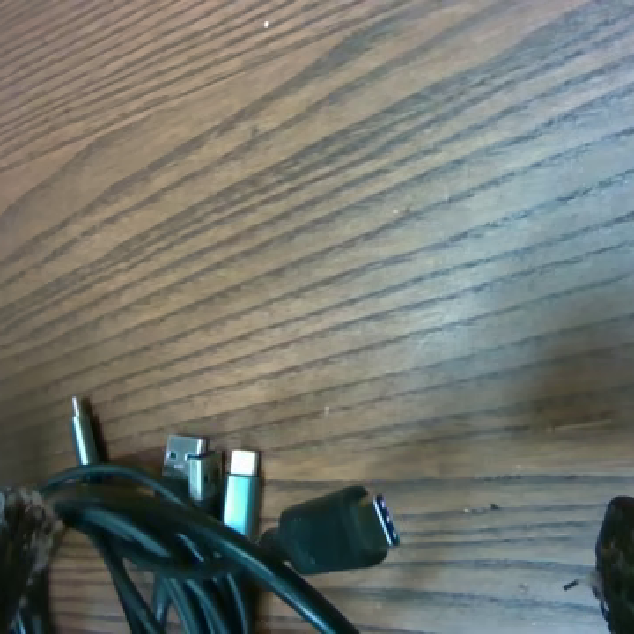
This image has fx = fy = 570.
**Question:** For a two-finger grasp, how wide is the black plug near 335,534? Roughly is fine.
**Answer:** About 12 millimeters.

